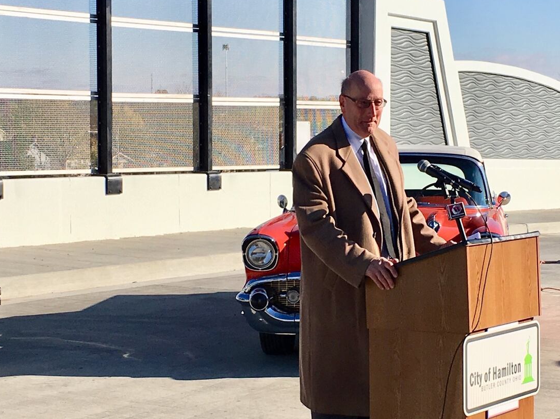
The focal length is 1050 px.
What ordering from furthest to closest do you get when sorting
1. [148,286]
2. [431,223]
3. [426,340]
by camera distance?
[148,286] → [431,223] → [426,340]

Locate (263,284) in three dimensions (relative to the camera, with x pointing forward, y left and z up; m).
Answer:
(7.89, 0.13, -0.57)

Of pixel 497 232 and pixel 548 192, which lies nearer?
pixel 497 232

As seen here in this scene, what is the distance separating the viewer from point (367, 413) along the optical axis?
4.43m

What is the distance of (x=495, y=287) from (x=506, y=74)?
25046mm

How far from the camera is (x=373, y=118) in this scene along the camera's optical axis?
4.58 m

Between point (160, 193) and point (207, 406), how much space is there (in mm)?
11488

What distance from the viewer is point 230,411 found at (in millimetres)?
6542

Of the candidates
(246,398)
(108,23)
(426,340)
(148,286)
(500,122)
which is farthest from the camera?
(500,122)

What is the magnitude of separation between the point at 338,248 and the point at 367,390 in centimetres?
65

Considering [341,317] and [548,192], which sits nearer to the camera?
[341,317]

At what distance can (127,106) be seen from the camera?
17735 millimetres

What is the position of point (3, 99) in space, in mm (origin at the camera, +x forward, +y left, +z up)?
(15979, 4155, 1665)

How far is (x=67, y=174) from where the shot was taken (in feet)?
54.9

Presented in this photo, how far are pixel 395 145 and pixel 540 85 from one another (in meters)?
25.4

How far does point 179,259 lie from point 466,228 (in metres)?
6.69

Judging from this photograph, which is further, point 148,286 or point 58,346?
point 148,286

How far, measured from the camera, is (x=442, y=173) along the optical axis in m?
6.57

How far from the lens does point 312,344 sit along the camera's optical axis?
4.51m

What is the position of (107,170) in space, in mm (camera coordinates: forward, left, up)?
(17123, 2794, 631)

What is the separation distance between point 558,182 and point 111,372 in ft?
76.6

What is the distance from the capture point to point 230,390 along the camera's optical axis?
23.4 feet

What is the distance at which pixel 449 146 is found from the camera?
9.82 m
